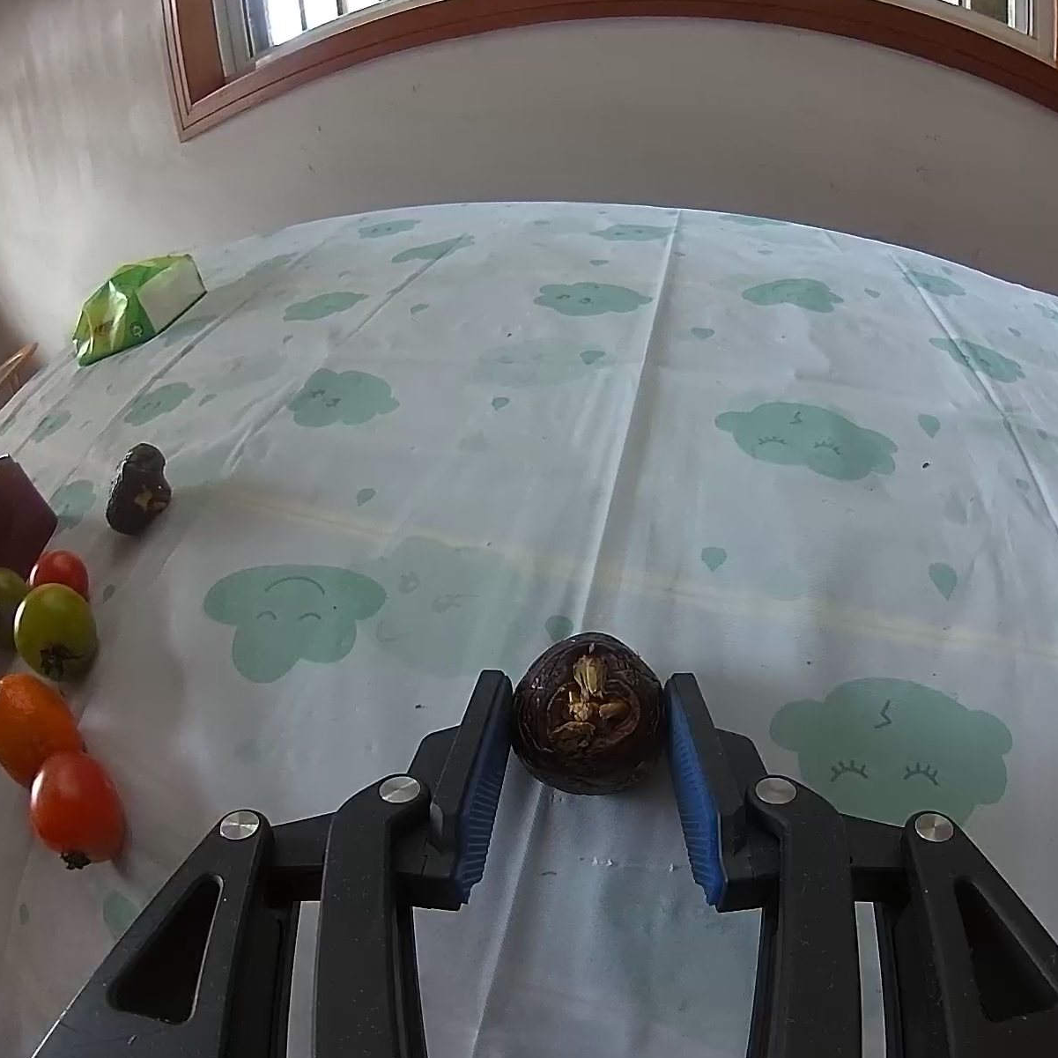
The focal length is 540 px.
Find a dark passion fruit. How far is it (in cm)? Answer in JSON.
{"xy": [589, 711], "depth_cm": 10.6}
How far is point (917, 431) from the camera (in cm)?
19.6
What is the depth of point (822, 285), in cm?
29.5
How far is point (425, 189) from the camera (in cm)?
66.6
